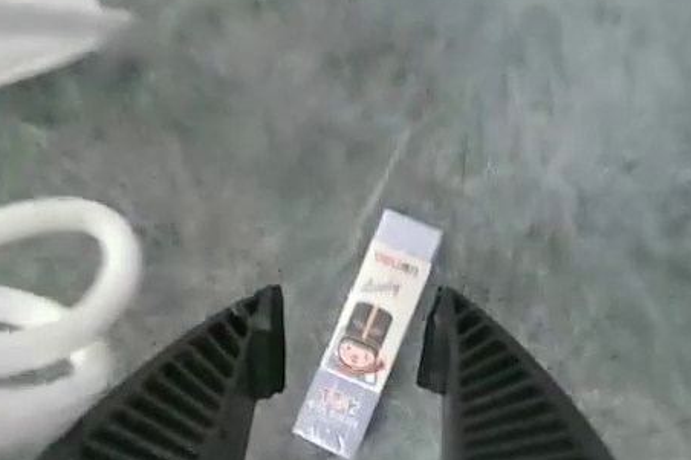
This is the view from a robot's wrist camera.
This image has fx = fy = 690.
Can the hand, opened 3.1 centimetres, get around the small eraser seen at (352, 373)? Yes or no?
Yes.
